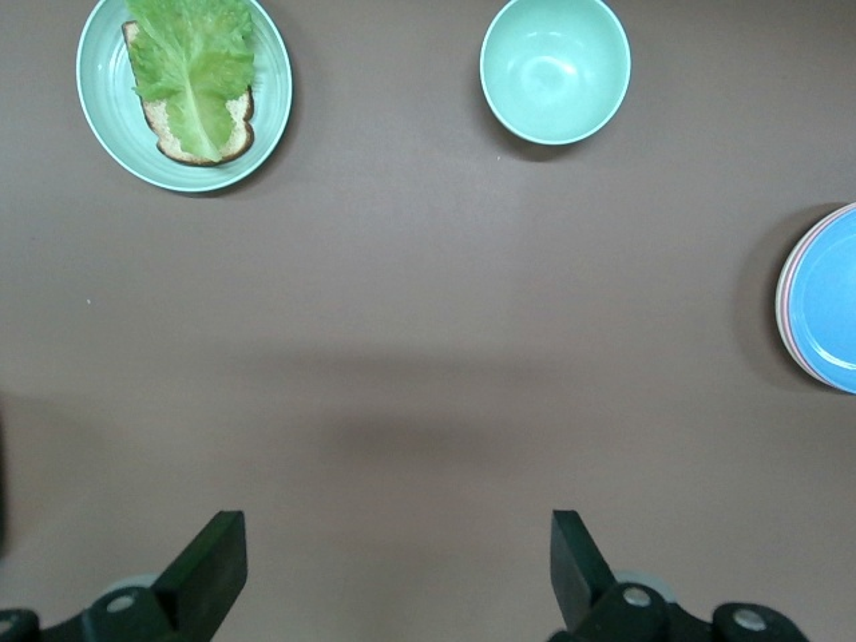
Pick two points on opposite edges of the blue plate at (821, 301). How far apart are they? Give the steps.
Physical size ≈ 14.6 cm
Opposite edges: (821, 232), (821, 376)
Size in the image = 376 - 232 = 144 px
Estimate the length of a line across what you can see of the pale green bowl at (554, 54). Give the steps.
Physical size ≈ 13.6 cm
Opposite edges: (480, 72), (629, 72)
Size in the image = 629 - 480 = 149 px
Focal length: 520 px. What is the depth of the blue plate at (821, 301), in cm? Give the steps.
Distance = focal length × physical size / size in the image = 520 × 14.6 / 144 = 52.7 cm
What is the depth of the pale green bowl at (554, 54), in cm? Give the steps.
Distance = focal length × physical size / size in the image = 520 × 13.6 / 149 = 47.5 cm
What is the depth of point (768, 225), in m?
0.53
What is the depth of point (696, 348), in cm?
55.0
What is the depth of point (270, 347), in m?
0.54
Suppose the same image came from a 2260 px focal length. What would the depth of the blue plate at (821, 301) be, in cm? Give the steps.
Distance = focal length × physical size / size in the image = 2260 × 14.6 / 144 = 229.1 cm
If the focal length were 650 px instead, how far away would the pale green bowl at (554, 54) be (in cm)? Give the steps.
Distance = focal length × physical size / size in the image = 650 × 13.6 / 149 = 59.3 cm
